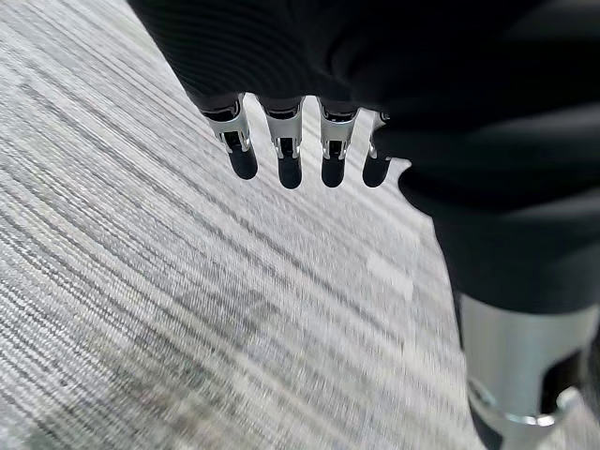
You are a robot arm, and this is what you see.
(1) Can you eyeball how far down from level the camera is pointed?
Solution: 42 deg
